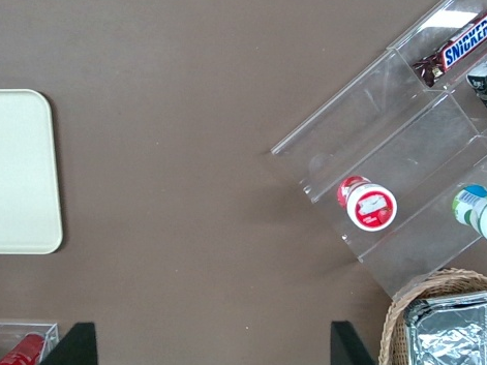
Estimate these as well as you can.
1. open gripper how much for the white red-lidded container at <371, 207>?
1.9 inches
